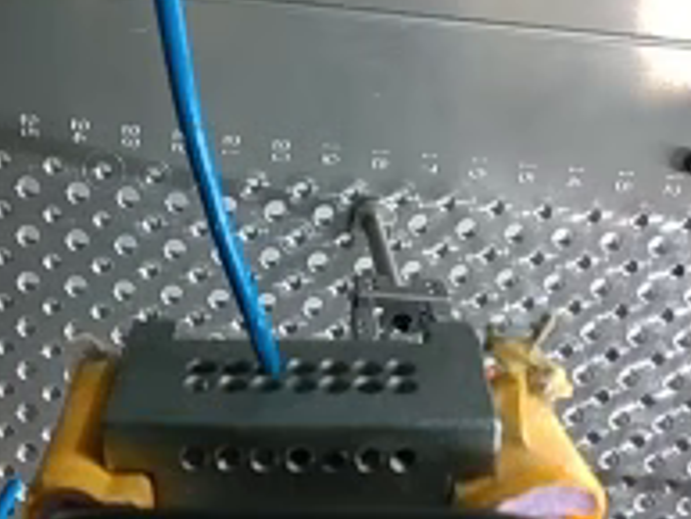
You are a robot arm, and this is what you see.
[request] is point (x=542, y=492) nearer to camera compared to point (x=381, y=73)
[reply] Yep
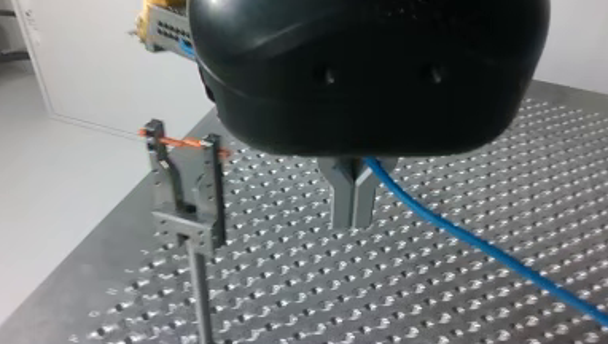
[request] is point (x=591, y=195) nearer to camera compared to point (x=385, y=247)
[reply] Nope
